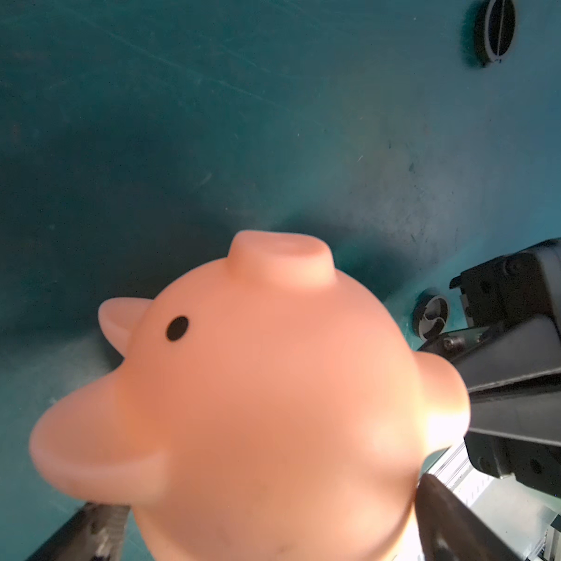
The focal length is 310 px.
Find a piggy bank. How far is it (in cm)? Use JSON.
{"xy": [264, 423], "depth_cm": 7.0}
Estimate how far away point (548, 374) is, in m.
0.127
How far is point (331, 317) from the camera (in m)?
0.078
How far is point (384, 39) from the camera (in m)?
0.158
